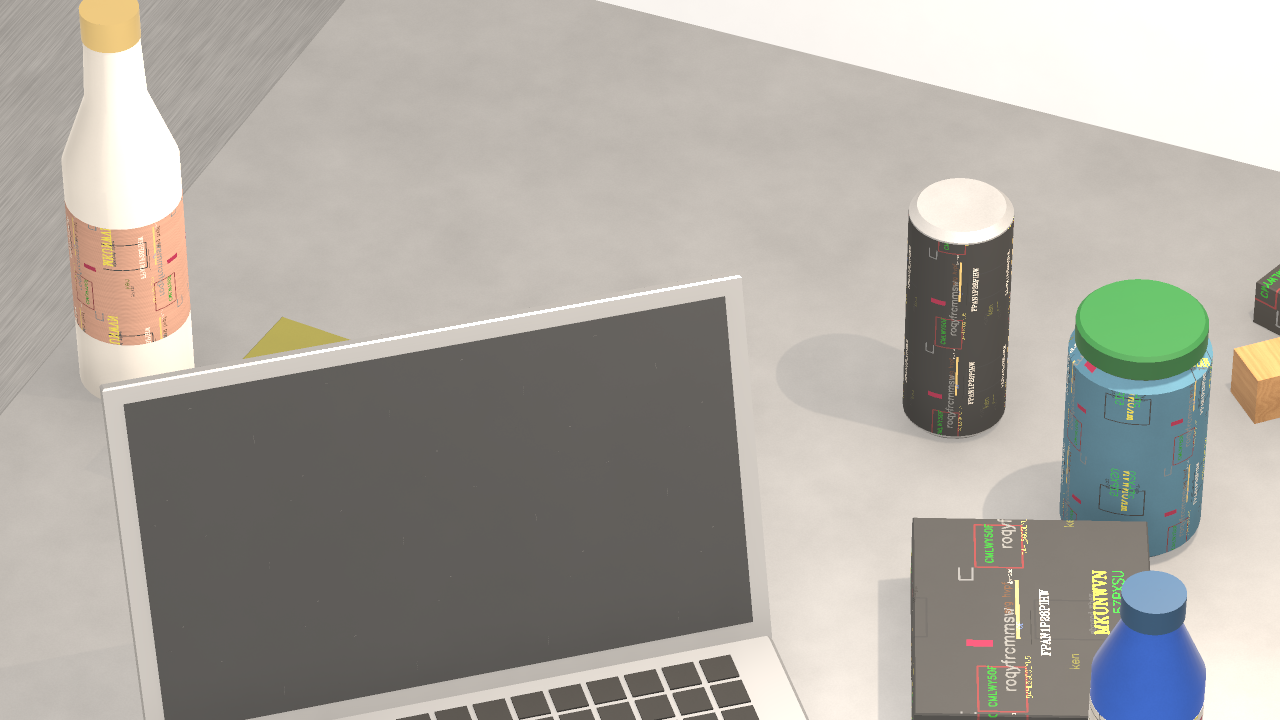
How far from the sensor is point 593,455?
2.705 meters

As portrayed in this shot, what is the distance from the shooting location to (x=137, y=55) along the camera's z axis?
2.814m

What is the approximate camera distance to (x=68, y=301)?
4255 mm

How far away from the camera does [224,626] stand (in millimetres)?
2686

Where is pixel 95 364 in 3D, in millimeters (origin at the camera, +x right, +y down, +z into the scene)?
(-282, 2, 2916)

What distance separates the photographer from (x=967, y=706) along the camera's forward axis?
2682 millimetres

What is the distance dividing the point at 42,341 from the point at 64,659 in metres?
1.465

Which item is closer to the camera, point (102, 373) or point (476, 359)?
point (476, 359)

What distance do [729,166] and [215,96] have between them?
1432 mm

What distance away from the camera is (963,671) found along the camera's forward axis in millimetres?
2702

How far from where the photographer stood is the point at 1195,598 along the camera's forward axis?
280.3 cm

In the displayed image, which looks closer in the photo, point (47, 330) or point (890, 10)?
point (890, 10)

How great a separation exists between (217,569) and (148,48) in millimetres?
1878

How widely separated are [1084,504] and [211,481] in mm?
450

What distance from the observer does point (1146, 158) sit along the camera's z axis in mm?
3087

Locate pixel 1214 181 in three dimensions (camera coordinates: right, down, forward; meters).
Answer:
(0.313, -0.097, 3.071)

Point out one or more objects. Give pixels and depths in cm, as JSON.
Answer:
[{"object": "can", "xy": [957, 307], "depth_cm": 284.1}, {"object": "bottle", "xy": [124, 212], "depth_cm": 284.6}]
